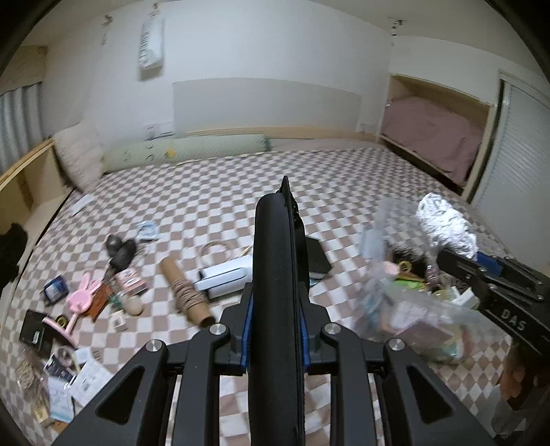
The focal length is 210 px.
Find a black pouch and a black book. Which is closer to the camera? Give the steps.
Black pouch: at (275, 260), depth ~ 10.5 cm
Black book: at (318, 259), depth ~ 46.7 cm
Compare the depths: 10.5 < 46.7
Closer: black pouch
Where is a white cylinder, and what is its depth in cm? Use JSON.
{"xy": [225, 278], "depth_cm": 40.3}
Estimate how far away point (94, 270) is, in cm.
41.5
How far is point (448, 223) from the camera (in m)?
0.135
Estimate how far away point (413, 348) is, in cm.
29.1
